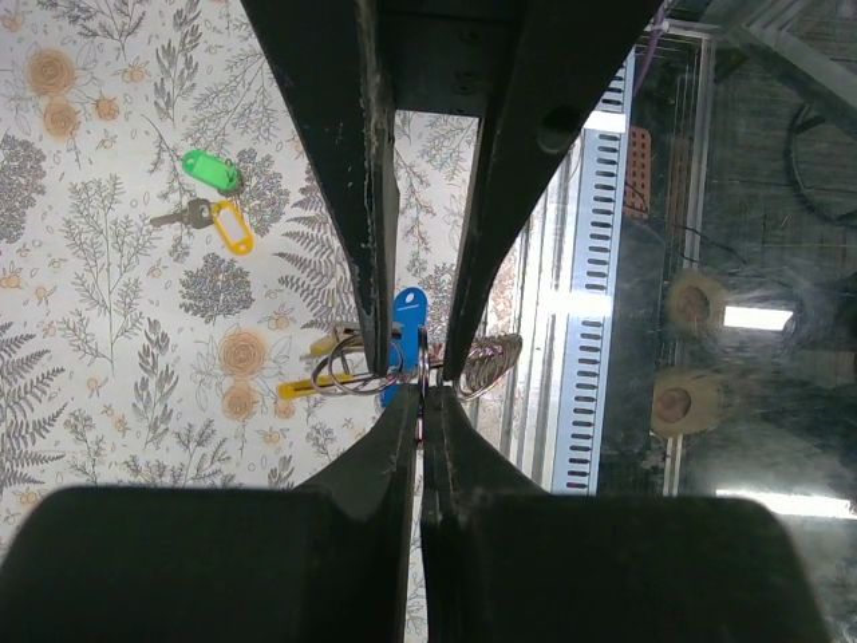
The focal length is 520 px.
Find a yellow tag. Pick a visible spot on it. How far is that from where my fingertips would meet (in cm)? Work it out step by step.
Where the fingertips would meet: pixel (418, 393), depth ≈ 14.9 cm
Yellow tag: pixel (230, 224), depth ≈ 44.2 cm
Ahead = object depth − fingertip depth = 44.2 − 14.9 = 29.3 cm
Right of the fingertips ≈ -16.7 cm
Down from the fingertips ≈ -10.7 cm
Distance = √(ahead² + right² + down²) = √(29.3² + (-16.7)² + (-10.7)²) = 35.4 cm
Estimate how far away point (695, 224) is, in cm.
46.4
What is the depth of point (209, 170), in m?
0.437
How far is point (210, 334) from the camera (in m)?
0.440
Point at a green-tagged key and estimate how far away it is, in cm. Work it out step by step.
Pixel: (212, 170)
Edge pixels: (184, 157), (240, 184)
Size in the image = √((240 − 184)² + (184 − 157)²) = 62 px
Physical size ≈ 5.3 cm
Depth = focal length × physical size / size in the image = 520 × 5.3 / 62 = 44.5 cm
